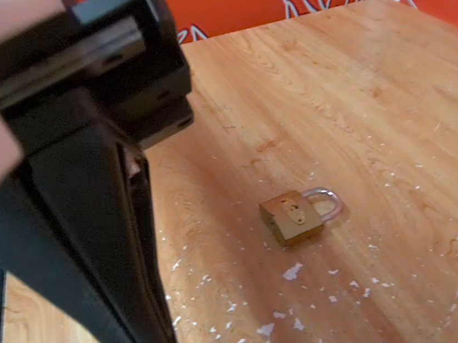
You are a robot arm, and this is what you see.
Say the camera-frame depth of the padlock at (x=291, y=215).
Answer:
Around 33.3 centimeters.
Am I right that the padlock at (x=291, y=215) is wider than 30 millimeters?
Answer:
Yes.
